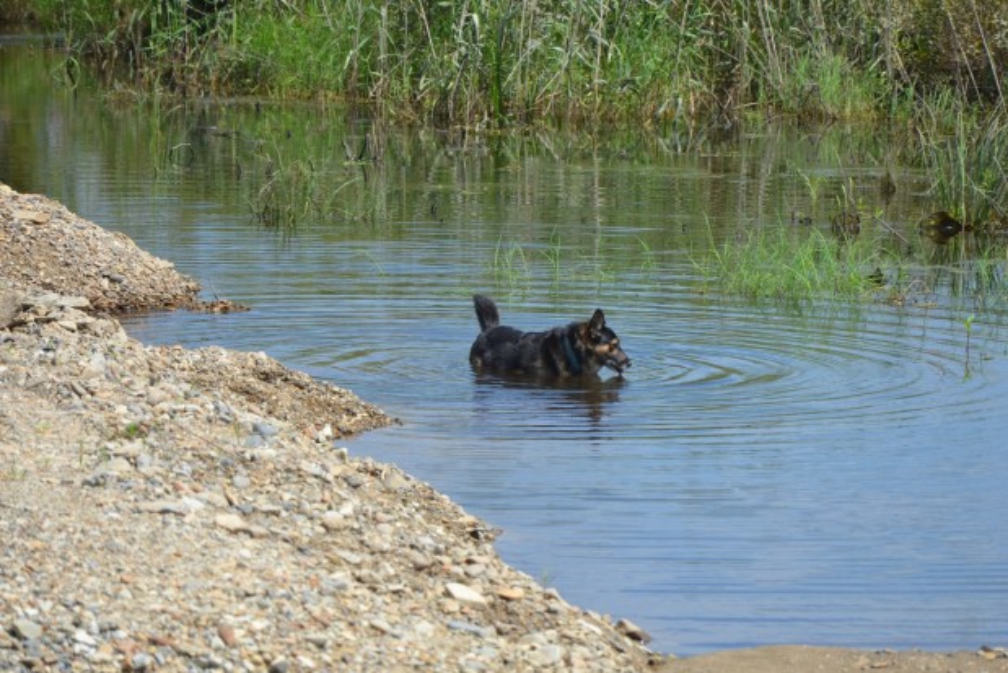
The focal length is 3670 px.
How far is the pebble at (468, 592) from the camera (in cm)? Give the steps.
Opposite edges: (445, 587), (486, 600)
Real span ≈ 15.9 cm
Span in the image = √((486 - 445)² + (600 - 587)²) = 43 px
Depth = focal length · real span / span in the image = 3670 · 15.9 / 43 = 1357.0 cm
